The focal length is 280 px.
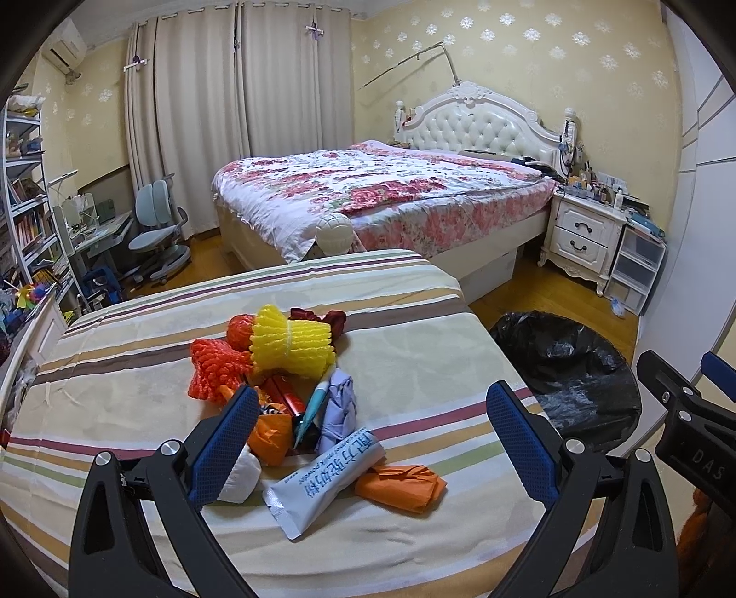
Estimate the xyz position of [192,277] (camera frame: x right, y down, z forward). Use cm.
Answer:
(-134.4, -24.4, 180.7)

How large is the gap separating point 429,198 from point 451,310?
0.653 meters

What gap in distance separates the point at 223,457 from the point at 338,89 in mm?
3513

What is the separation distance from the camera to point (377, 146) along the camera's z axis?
2235 mm

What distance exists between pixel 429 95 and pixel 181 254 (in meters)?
2.776

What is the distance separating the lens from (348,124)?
2.800 meters

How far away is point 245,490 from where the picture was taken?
5.96 inches

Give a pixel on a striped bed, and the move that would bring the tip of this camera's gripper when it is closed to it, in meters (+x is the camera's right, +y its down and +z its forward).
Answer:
(137, 395), offset (-0.262, 0.061, 0.094)

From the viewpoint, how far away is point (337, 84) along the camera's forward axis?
7.987 ft

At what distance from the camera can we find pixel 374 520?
5.82 inches

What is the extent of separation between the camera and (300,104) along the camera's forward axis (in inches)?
91.84

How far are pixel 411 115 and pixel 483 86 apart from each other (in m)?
0.903

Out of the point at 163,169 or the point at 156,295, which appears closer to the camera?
the point at 156,295

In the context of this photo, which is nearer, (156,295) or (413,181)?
(156,295)

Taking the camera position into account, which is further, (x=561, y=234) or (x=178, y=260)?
(x=178, y=260)

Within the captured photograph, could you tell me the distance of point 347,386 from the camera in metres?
0.213

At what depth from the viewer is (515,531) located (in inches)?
5.11

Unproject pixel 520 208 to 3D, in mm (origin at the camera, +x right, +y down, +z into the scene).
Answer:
(765, -518, 1239)
